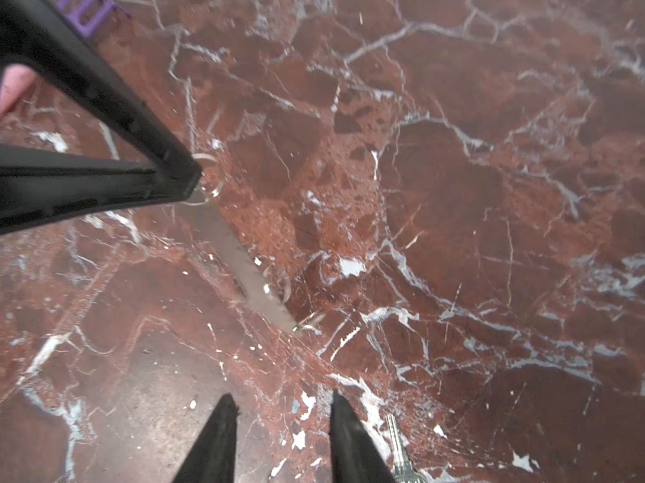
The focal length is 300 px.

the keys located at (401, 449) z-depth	8.5 inches
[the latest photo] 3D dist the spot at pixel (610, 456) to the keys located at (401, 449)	4.9 inches
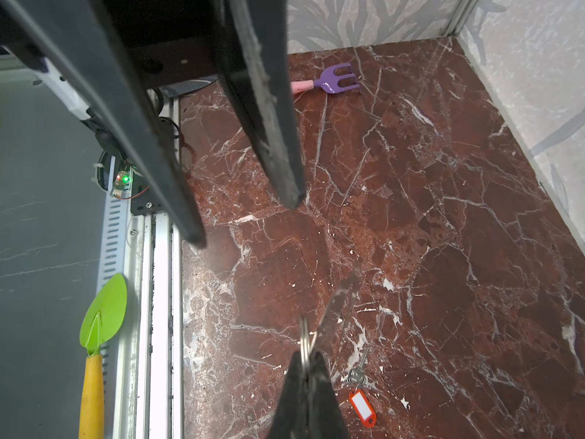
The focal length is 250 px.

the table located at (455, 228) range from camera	17.4 inches
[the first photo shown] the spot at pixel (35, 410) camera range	8.6 inches
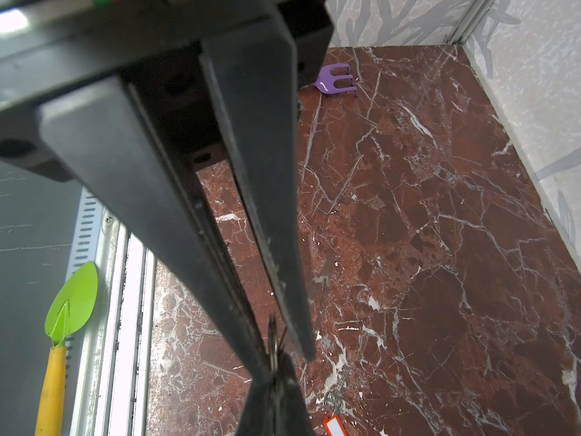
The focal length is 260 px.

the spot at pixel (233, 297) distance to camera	2.6 inches
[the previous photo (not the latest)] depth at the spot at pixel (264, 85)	2.5 inches
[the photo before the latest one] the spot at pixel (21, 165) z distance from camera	19.6 inches
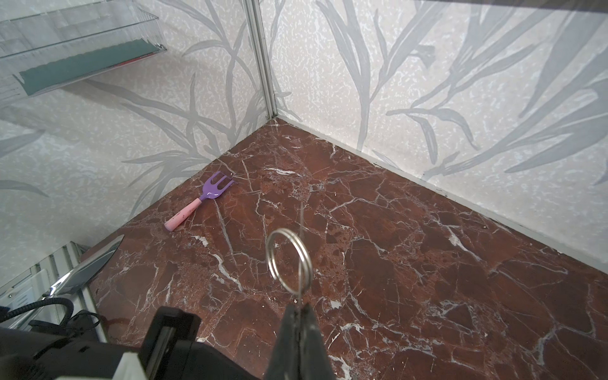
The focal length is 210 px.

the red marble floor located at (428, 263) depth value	17.5 inches
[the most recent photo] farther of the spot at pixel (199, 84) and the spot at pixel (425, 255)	The spot at pixel (199, 84)
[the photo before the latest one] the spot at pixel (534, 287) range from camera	18.3 inches
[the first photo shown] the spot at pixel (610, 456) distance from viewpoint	8.6 inches
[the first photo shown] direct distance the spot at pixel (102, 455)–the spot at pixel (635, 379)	14.8 inches
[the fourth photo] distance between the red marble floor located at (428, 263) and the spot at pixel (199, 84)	29.1 inches
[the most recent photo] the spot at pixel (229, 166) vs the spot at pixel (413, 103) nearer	The spot at pixel (413, 103)
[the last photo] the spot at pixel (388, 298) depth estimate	16.3 inches
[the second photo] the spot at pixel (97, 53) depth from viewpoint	2.1 inches
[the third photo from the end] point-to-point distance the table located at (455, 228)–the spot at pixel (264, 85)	19.3 inches
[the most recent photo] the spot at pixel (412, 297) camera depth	16.1 inches
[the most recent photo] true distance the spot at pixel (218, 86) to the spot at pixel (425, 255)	28.3 inches
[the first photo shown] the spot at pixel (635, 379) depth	9.2 inches
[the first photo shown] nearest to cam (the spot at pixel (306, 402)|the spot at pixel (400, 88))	The spot at pixel (306, 402)
